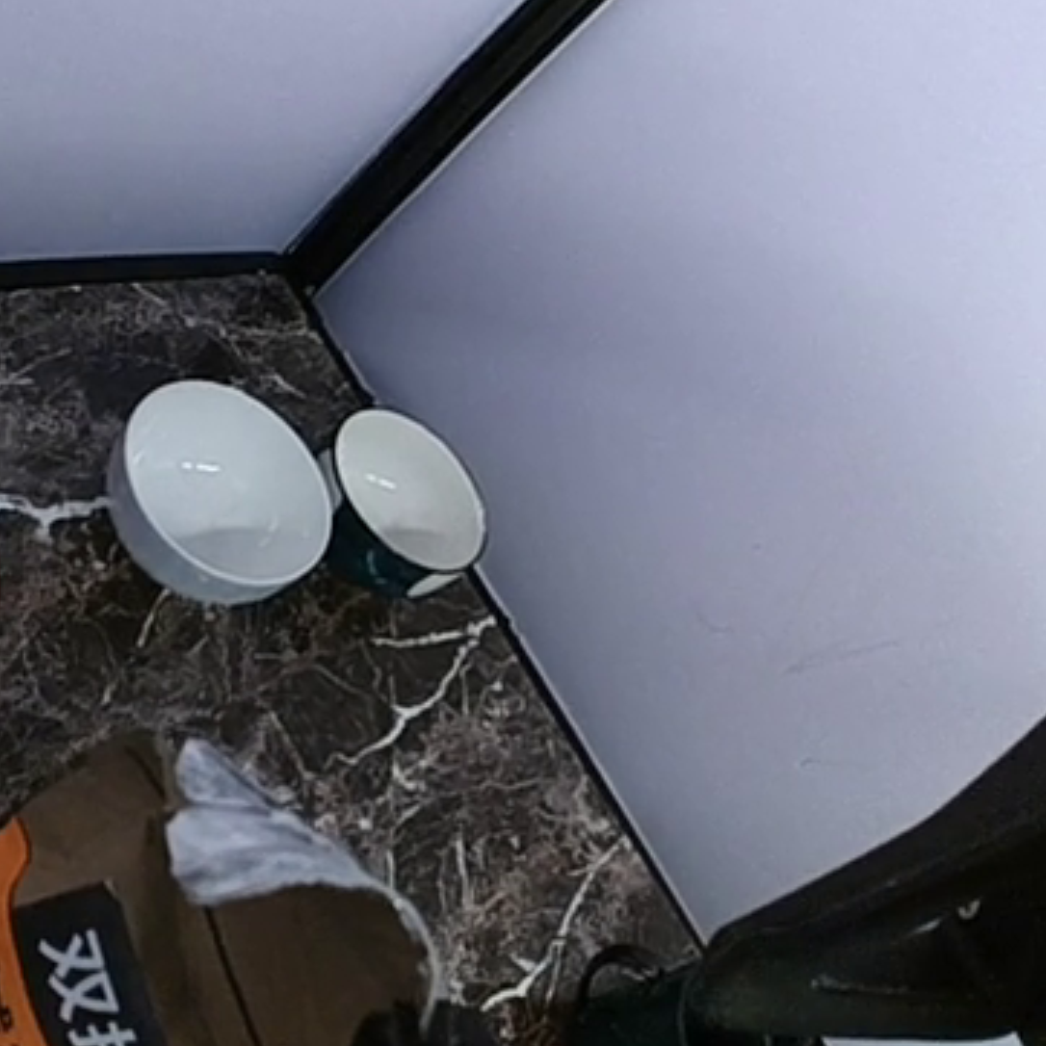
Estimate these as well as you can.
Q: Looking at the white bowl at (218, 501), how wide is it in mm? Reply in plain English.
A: About 113mm across.
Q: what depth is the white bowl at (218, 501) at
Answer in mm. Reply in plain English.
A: The camera is 516mm from the white bowl at (218, 501).
